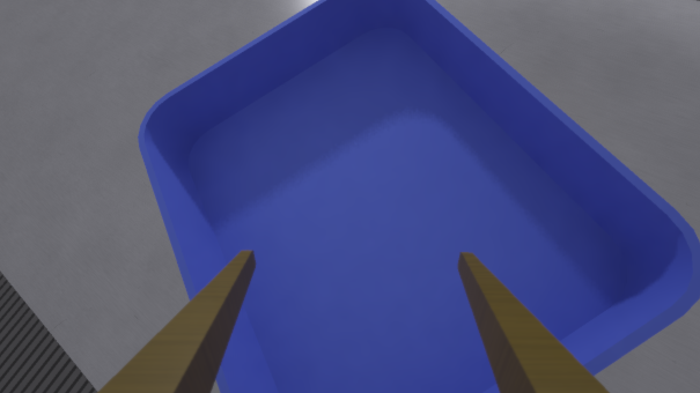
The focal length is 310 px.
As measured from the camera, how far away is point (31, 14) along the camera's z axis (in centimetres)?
46.6

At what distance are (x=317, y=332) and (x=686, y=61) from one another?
1.168 feet

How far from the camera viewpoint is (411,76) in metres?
0.289

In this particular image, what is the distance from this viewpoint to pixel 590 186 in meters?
0.200

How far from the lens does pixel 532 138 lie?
225mm

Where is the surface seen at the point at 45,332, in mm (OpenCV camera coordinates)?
(-1137, 507, 1193)

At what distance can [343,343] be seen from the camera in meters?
0.223

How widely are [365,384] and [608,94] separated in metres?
0.289

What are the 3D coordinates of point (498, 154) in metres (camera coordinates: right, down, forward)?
(0.117, -0.034, 0.247)

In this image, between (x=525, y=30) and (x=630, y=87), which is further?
(x=525, y=30)

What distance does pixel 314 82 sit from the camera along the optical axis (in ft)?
1.017

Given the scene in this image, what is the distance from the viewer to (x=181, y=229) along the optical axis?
230 mm

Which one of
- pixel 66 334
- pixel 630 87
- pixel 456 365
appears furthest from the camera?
pixel 66 334

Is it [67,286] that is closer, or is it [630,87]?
[630,87]

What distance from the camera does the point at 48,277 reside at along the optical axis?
0.299 metres

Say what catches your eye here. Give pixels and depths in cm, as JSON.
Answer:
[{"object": "bin", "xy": [389, 204], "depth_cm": 25.1}]

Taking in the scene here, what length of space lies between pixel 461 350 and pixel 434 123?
17.6 centimetres

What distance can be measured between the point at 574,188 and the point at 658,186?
62 millimetres
